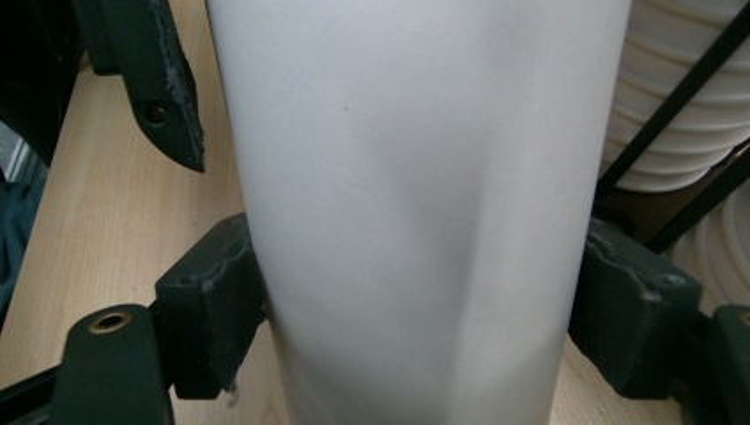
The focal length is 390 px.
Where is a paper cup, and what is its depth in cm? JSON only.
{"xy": [416, 213], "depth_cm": 5.4}
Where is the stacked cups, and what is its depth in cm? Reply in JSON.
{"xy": [651, 92], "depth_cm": 14.2}
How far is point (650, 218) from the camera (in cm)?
17.8
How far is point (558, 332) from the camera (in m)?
0.07
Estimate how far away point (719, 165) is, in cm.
17.5
